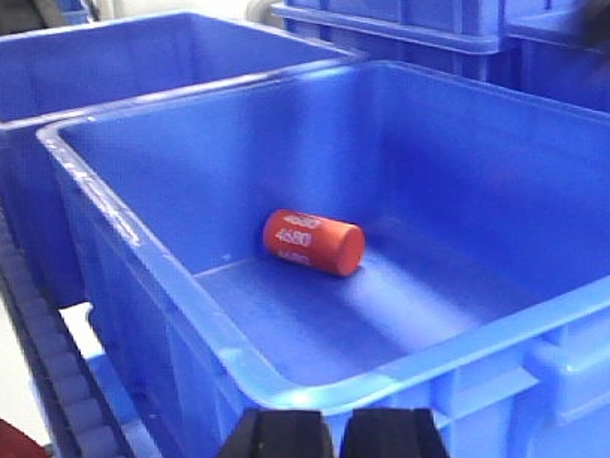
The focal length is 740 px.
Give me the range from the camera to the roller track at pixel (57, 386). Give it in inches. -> 20.7 in.
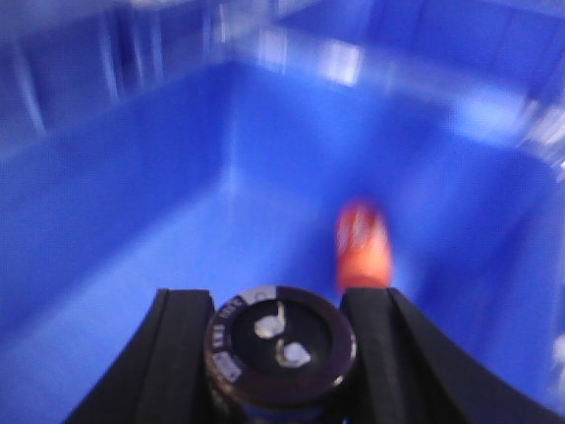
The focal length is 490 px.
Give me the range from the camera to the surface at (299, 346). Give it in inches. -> 3.5 in.
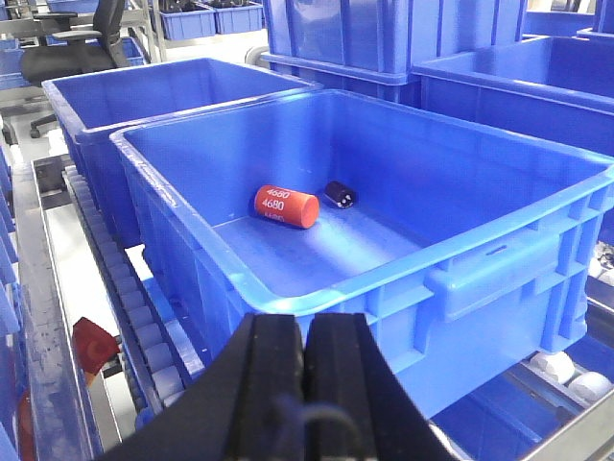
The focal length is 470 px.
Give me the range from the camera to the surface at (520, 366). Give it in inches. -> 16.5 in.
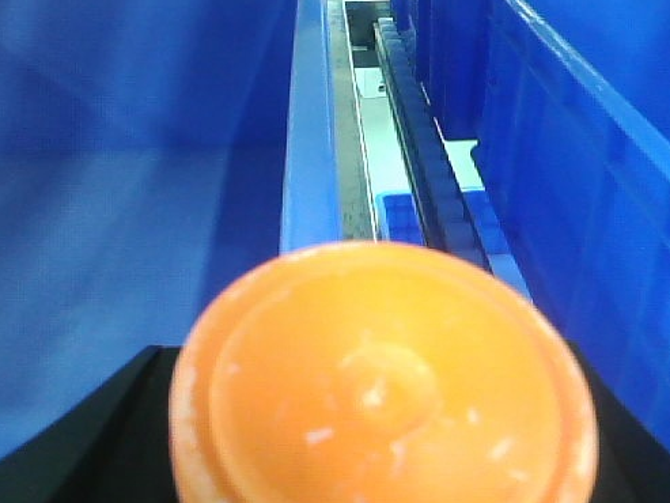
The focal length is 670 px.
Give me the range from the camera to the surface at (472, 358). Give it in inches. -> 3.3 in.
